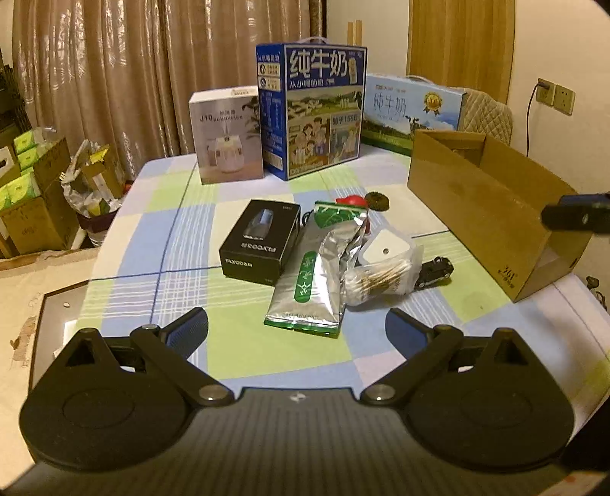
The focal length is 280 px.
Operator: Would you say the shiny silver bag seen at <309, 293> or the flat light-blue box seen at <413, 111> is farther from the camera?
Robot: the flat light-blue box
